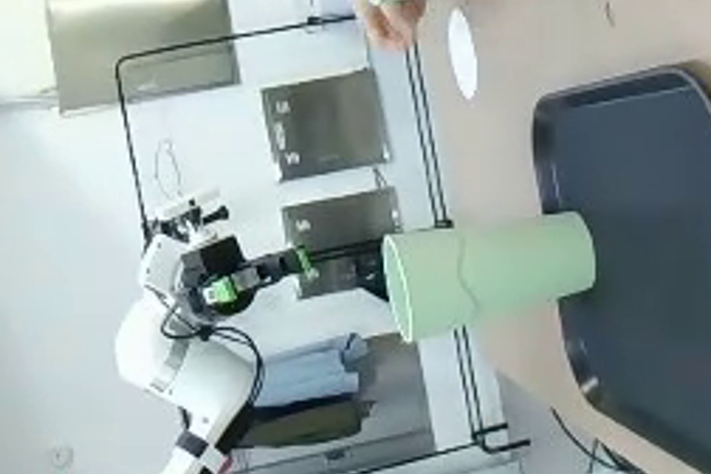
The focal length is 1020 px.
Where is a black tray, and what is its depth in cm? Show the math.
Location: (639, 150)
Endpoints: (625, 77), (688, 464)
Size in pixels = √((688 - 625)² + (464 - 77)²) = 392 px
True size ≈ 26.4 cm
Depth = focal length · true size / size in pixels = 1020 · 26.4 / 392 = 68.7 cm
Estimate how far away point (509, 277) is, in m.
0.79
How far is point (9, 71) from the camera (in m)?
4.18
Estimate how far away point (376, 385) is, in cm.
454.4
